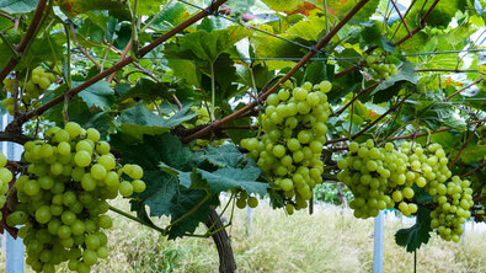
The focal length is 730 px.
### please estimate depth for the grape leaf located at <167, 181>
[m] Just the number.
1.213

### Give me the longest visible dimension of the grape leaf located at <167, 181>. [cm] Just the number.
17.5

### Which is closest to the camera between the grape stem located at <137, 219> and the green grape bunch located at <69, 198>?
green grape bunch

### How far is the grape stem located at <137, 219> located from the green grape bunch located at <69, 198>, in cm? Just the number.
21.8

